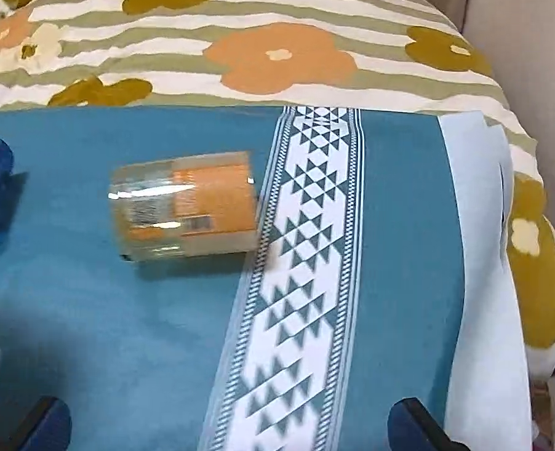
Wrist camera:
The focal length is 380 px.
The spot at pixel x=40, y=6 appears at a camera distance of 898 millimeters.
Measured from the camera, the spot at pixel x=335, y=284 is 224 millimeters away.
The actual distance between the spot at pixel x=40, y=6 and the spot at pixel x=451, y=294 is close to 1333 millimeters.
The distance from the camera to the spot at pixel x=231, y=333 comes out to 205 millimeters.
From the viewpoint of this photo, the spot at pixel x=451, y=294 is 220 millimeters away.
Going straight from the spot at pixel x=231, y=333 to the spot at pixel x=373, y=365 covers 82 millimeters.
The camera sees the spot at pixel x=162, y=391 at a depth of 184 millimeters.
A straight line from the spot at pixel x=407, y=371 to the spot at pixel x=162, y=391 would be 138 millimeters long.
